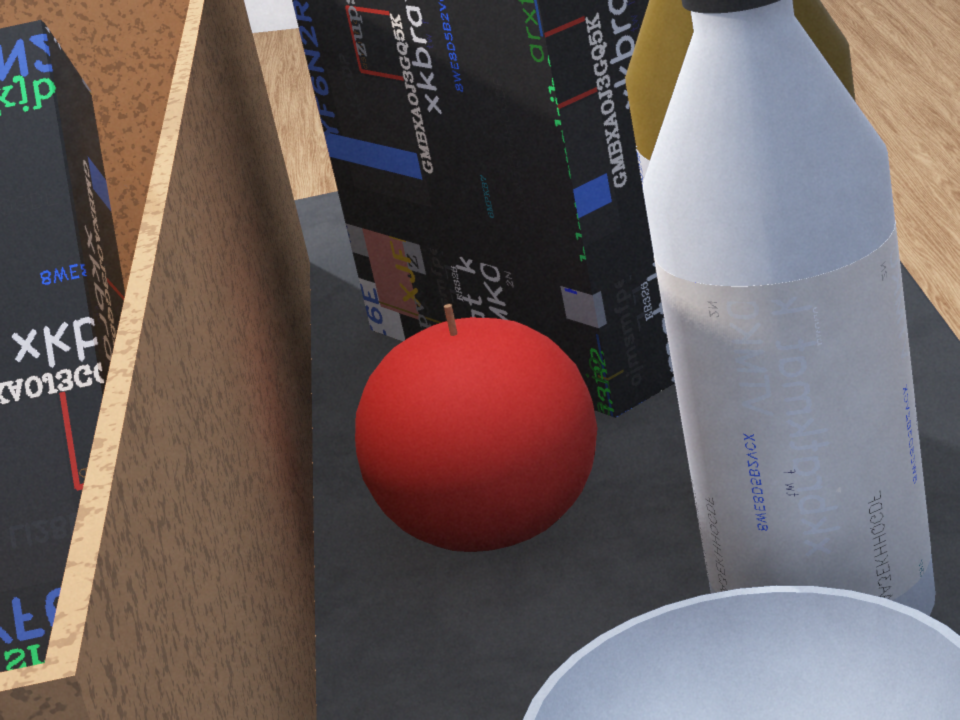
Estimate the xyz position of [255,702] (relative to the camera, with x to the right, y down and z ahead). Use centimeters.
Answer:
(-5.4, 8.2, 45.6)

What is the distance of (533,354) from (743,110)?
14.7cm

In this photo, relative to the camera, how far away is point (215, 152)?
61.6cm

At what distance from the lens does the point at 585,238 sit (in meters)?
0.670

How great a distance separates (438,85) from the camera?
699mm

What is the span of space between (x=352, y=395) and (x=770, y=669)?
0.947 feet

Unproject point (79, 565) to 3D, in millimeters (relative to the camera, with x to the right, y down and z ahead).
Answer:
(-67, 35, 319)

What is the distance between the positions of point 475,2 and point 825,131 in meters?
0.208

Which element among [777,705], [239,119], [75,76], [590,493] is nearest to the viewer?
[777,705]

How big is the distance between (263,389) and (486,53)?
5.88 inches

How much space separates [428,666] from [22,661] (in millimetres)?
132

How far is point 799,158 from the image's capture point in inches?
18.95

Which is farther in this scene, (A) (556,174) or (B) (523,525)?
(A) (556,174)

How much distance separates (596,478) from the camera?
0.662 metres

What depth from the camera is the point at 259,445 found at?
0.568 meters

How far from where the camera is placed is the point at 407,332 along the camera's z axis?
0.792 meters

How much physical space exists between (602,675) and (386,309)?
1.044 ft

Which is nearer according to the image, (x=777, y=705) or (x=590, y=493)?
(x=777, y=705)

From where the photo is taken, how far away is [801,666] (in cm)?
51.0

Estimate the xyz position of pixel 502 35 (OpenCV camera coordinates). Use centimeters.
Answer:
(0.8, -11.2, 65.6)

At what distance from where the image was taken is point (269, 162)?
31.63 inches

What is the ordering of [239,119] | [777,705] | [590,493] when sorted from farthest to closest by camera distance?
1. [239,119]
2. [590,493]
3. [777,705]

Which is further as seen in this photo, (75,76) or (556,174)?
(556,174)
